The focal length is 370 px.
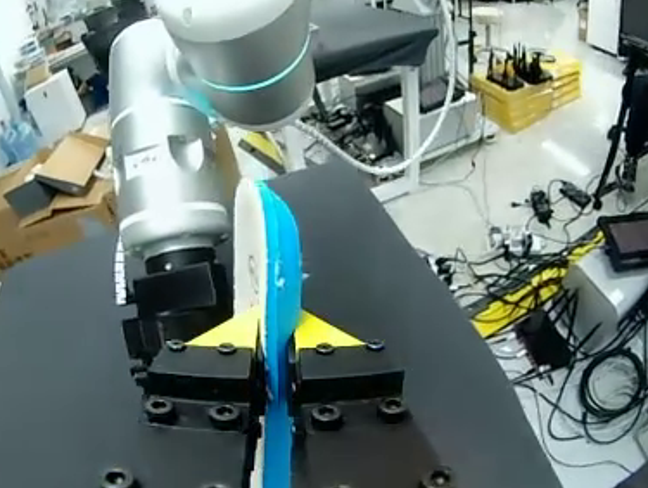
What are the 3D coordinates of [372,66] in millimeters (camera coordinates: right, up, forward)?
(173, 575, 1099)

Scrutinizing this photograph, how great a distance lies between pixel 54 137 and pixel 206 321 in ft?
12.721

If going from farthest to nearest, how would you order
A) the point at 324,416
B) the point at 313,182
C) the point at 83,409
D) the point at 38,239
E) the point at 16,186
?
the point at 38,239
the point at 16,186
the point at 313,182
the point at 83,409
the point at 324,416

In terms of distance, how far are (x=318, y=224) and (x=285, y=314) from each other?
1.300ft

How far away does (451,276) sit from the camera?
4.267 feet

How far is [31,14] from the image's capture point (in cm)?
270.3

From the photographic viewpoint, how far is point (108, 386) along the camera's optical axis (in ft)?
1.151

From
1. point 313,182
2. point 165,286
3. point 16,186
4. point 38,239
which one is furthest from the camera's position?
point 38,239

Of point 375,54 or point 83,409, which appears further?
point 375,54

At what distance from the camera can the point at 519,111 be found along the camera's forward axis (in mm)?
1804

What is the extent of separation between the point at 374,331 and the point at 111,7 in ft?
10.814

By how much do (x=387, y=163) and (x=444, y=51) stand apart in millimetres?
713

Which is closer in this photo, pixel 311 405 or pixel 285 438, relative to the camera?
pixel 311 405

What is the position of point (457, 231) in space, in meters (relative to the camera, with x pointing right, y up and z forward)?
(0.561, 0.038, 1.473)

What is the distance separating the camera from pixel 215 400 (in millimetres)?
78

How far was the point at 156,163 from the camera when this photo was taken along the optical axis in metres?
0.261

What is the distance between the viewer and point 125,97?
0.269 metres

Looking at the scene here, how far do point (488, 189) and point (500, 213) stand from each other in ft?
0.556

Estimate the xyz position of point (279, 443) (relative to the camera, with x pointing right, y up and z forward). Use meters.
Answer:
(-0.012, -0.064, 0.102)

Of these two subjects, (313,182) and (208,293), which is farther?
(313,182)

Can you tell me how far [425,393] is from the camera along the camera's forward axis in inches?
12.50

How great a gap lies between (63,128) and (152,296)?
150.09 inches

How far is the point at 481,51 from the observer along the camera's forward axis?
256.0cm
